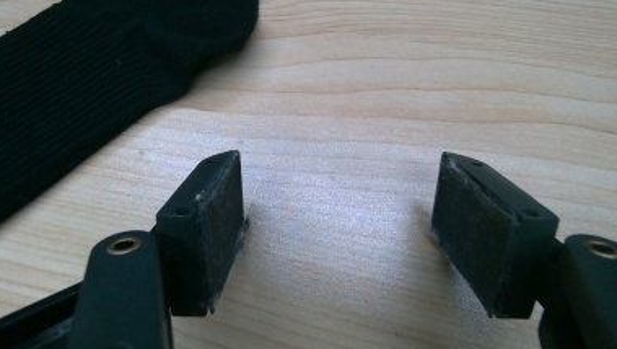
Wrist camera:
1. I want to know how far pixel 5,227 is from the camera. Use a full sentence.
The camera's distance to pixel 5,227 comes out to 10.6 cm.
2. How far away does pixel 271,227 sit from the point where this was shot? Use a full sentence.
The depth of pixel 271,227 is 10.5 cm.
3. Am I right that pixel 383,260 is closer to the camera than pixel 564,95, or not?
yes
